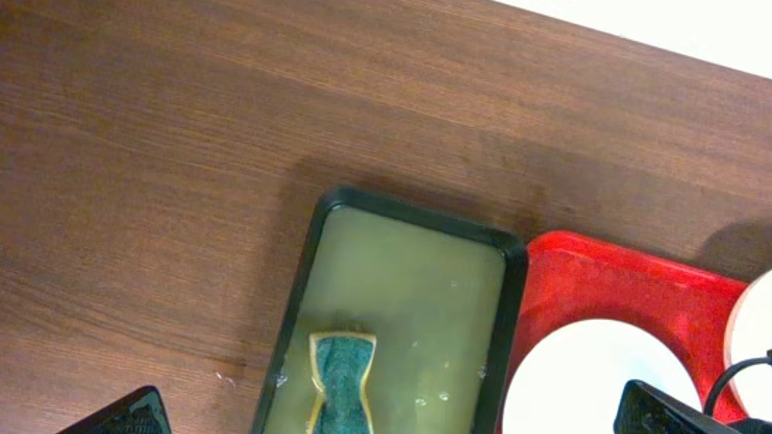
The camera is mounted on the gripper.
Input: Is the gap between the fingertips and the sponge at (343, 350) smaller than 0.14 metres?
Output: No
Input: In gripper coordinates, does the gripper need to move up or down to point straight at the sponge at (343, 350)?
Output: Down
